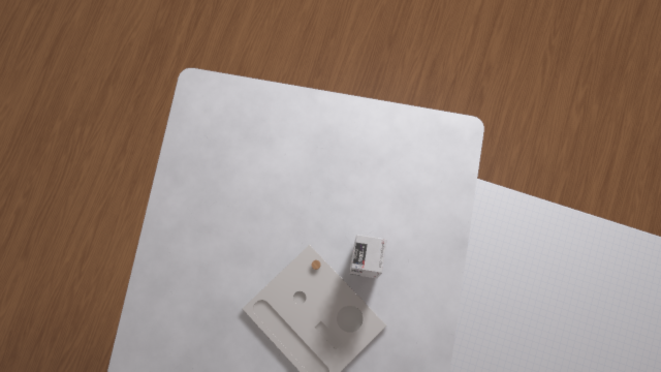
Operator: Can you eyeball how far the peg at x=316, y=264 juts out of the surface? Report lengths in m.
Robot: ~0.007m.
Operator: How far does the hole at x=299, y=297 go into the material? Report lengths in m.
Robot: ~0.006m.
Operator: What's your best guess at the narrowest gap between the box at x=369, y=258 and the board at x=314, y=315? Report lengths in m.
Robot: ~0.011m.
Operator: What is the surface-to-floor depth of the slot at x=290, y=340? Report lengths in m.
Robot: ~0.004m.
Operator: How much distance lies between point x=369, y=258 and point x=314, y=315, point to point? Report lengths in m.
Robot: ~0.124m.
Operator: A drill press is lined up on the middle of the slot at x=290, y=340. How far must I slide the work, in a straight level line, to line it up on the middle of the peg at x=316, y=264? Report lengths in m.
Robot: ~0.100m.
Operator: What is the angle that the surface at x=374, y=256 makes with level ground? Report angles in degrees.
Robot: ~0°.
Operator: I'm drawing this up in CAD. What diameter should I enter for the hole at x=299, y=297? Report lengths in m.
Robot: ~0.017m.
